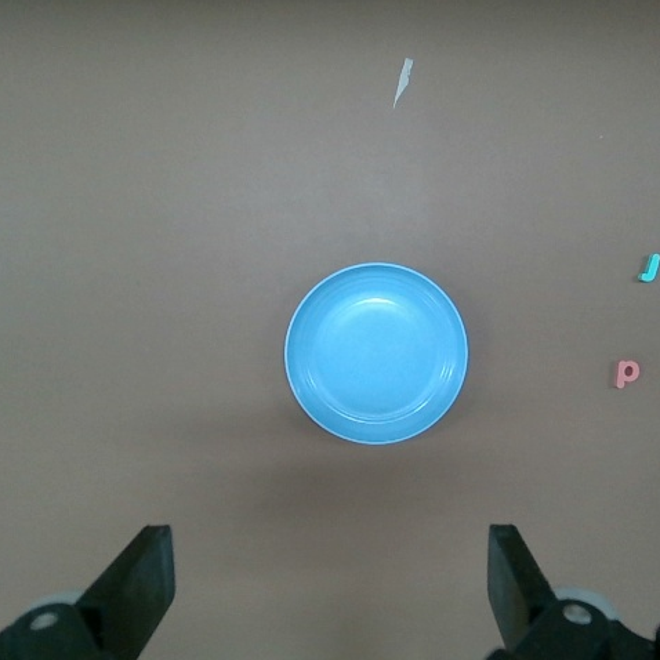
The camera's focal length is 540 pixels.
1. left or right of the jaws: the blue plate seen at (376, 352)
Right.
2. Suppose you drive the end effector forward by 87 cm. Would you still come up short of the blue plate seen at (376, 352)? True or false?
False.
